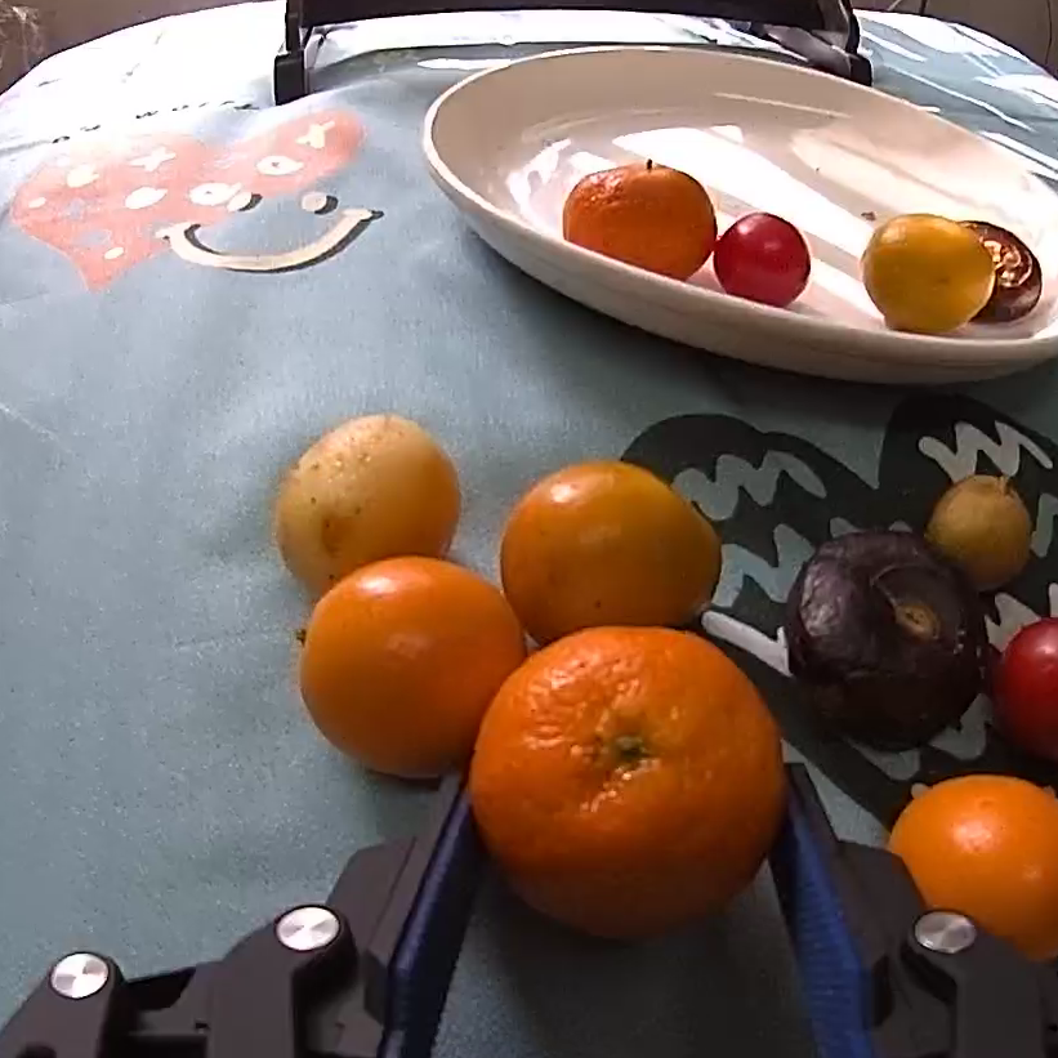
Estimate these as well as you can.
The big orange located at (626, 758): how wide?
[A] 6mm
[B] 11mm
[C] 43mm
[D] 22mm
C
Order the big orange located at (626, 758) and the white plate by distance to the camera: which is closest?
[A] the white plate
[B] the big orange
B
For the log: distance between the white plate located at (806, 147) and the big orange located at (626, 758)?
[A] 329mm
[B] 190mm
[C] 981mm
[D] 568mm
A
